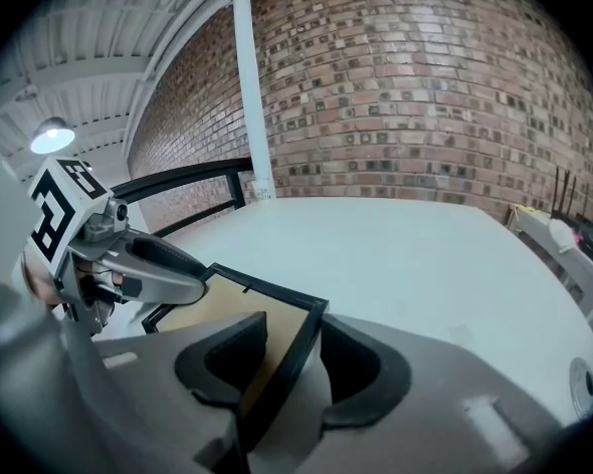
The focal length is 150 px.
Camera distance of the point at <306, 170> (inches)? 29.9 in
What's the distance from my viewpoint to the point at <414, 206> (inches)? 14.0 in
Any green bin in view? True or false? false
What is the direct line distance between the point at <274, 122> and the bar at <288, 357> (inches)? 37.0 in
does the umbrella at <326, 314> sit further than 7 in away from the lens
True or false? I can't see the umbrella here.
